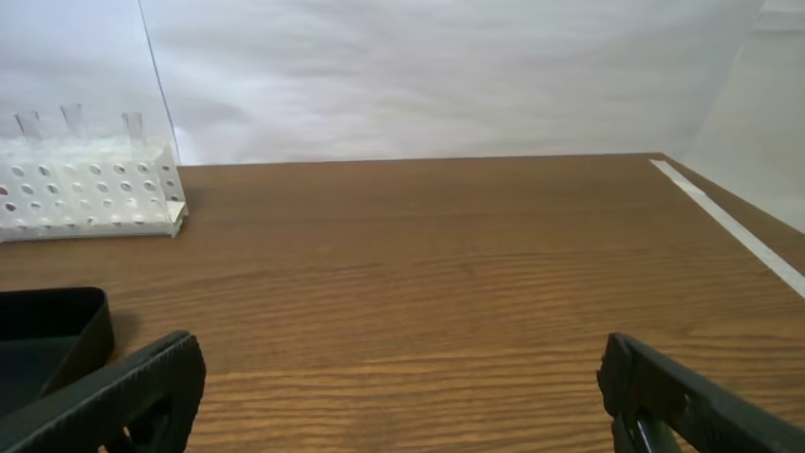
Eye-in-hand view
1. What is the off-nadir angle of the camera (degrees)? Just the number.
58
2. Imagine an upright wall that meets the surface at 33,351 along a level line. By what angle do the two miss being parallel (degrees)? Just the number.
87
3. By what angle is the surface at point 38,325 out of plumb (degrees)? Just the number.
6
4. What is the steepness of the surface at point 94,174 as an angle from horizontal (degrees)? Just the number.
90
